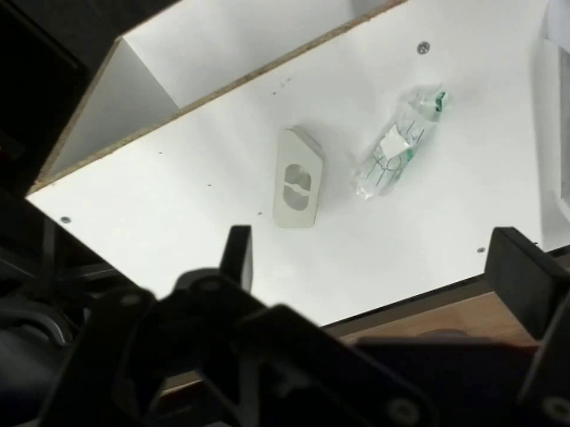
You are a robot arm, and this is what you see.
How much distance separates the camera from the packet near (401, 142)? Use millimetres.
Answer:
316 millimetres
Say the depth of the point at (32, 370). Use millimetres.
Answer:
931 millimetres
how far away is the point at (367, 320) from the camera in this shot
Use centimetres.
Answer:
66.8 centimetres
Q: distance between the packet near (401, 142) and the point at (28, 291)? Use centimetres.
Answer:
134.6 centimetres
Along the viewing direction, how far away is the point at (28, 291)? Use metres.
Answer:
1.317 metres
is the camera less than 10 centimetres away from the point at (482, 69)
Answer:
nope
